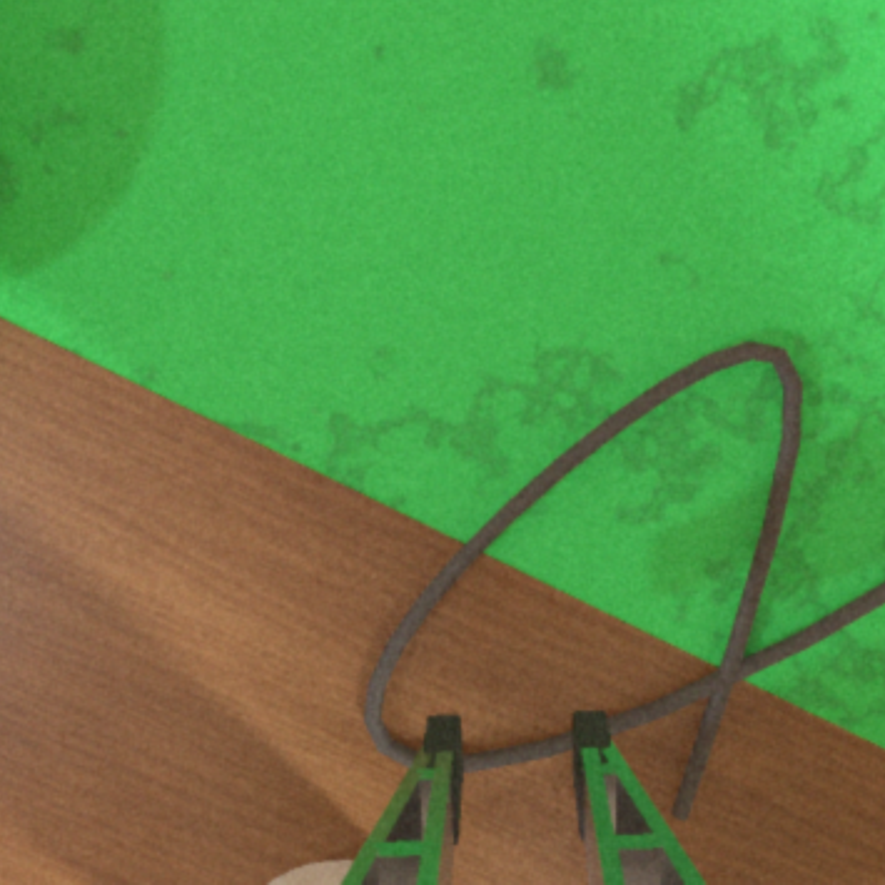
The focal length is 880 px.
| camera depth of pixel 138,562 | 19 cm |
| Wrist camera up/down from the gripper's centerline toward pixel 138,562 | Up |
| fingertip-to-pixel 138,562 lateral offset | Left by 8 cm |
